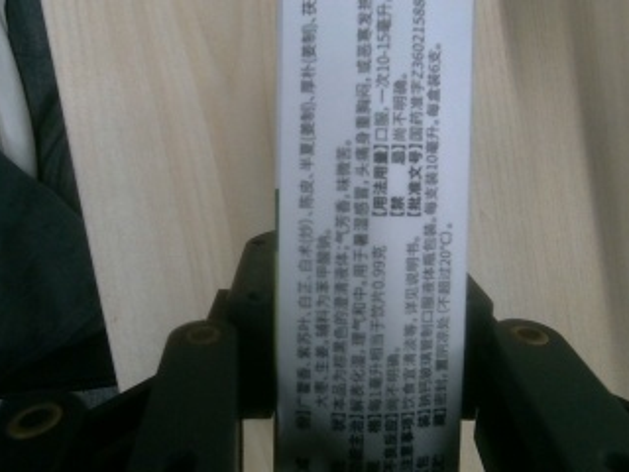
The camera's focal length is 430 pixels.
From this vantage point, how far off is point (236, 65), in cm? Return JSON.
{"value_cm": 15.2}
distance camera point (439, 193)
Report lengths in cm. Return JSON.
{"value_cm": 6.8}
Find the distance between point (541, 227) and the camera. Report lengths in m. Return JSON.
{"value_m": 0.155}
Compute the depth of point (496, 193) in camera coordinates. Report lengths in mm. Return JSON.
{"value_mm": 154}
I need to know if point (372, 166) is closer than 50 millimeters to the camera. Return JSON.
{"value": false}
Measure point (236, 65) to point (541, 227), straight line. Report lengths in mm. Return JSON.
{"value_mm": 123}
